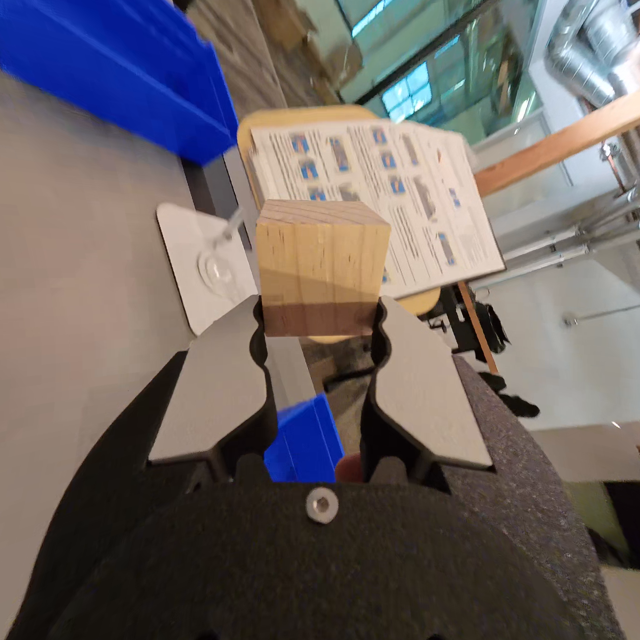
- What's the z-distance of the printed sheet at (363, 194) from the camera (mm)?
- That's 400 mm.
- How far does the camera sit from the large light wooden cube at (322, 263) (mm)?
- 104 mm, roughly.
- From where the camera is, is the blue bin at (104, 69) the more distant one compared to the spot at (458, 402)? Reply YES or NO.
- YES
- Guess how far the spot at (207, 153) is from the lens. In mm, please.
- The camera is 490 mm from the spot at (207, 153).
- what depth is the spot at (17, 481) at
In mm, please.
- Close to 218 mm.
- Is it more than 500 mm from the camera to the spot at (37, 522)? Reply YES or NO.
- NO
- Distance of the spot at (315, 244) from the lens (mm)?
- Close to 100 mm.
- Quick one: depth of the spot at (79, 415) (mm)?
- Roughly 262 mm.
